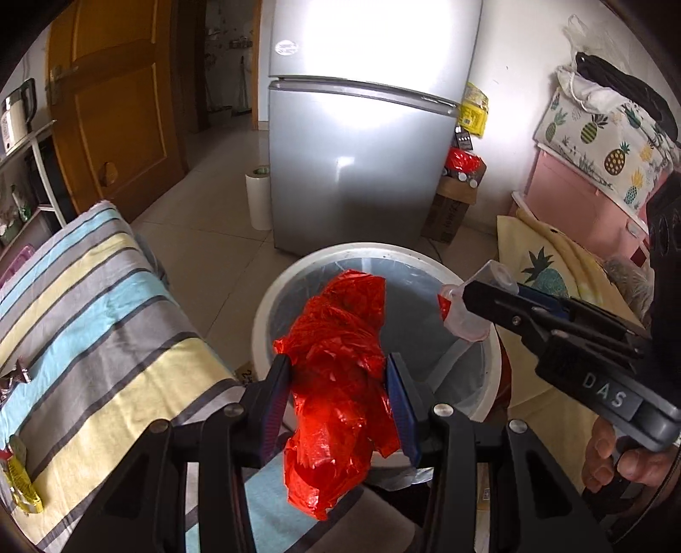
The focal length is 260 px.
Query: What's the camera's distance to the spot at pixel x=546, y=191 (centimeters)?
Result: Estimated at 75.0 centimeters.
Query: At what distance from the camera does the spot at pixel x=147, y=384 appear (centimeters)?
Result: I'd say 13.5 centimeters.
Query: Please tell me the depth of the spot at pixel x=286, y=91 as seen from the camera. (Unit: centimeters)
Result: The depth is 50.1 centimeters.
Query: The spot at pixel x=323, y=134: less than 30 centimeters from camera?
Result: No.
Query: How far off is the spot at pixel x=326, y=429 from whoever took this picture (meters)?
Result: I'd say 0.089 meters.
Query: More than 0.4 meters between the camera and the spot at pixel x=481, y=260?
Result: Yes.
